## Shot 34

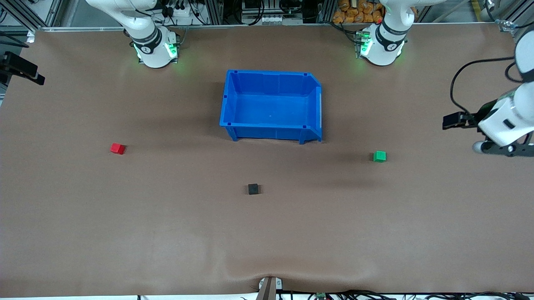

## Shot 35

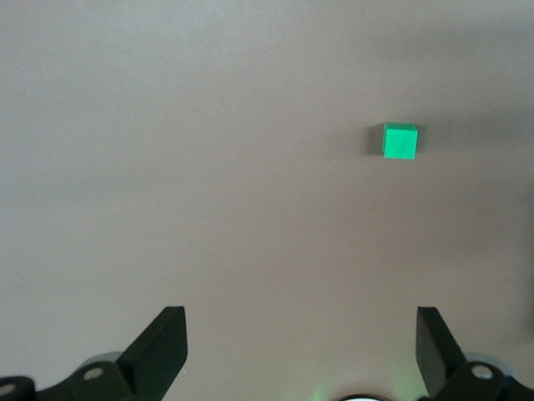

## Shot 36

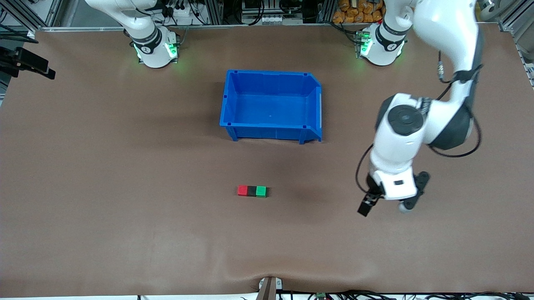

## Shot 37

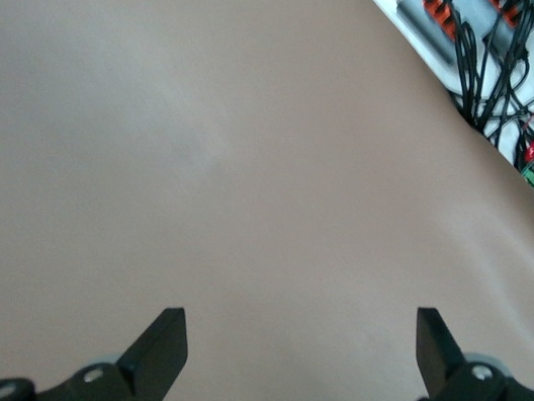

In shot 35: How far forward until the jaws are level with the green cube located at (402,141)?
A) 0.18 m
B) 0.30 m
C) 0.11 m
B)
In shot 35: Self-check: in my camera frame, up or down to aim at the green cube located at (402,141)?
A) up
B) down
A)
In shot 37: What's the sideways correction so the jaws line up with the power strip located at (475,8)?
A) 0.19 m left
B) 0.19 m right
B)
